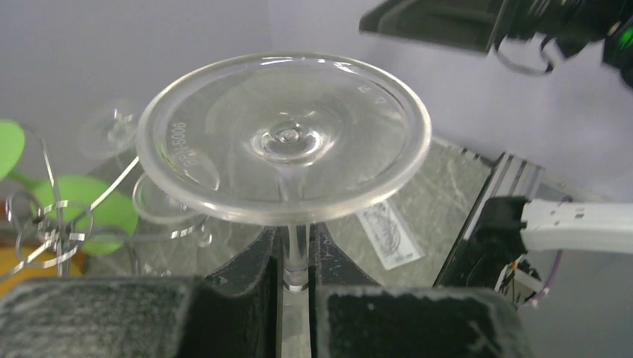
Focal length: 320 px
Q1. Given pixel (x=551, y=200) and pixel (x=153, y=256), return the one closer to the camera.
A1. pixel (x=153, y=256)

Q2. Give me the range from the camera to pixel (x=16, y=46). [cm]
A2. 50.1

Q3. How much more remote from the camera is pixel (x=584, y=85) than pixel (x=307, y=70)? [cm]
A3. 47.3

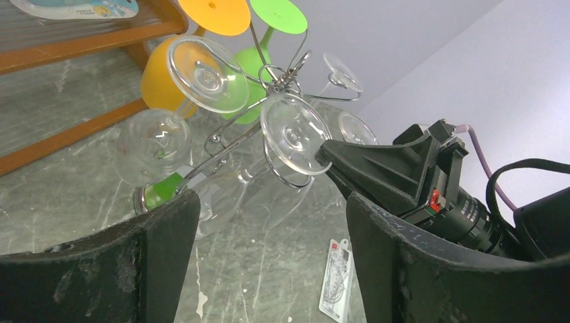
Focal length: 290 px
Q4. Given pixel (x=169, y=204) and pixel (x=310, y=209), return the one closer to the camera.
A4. pixel (x=169, y=204)

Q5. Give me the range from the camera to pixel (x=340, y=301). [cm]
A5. 62.8

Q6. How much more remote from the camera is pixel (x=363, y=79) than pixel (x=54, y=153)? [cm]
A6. 51.5

